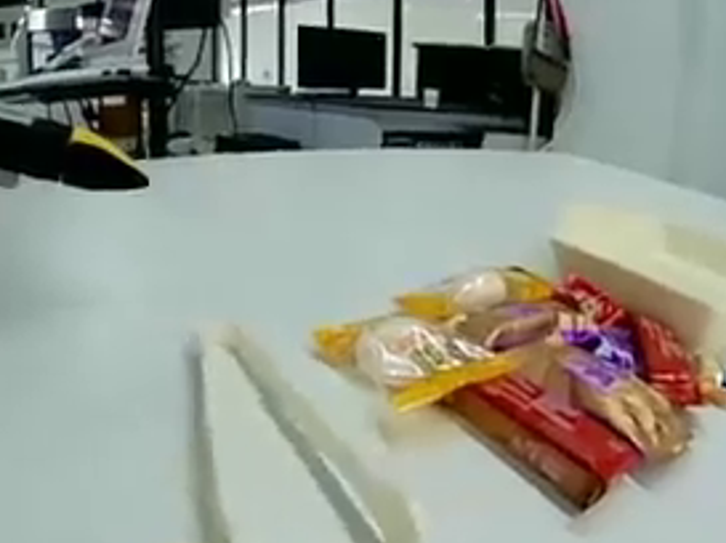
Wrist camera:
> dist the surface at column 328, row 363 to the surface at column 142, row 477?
The distance of the surface at column 328, row 363 from the surface at column 142, row 477 is about 9.8 centimetres.
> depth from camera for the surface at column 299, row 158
The z-distance from the camera to the surface at column 299, row 158 is 77.6 centimetres.
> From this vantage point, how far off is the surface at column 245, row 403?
In camera coordinates, the surface at column 245, row 403 has a depth of 19.0 centimetres.
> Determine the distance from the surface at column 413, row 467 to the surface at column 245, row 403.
A straight line from the surface at column 413, row 467 to the surface at column 245, row 403 would be 6.3 centimetres long.
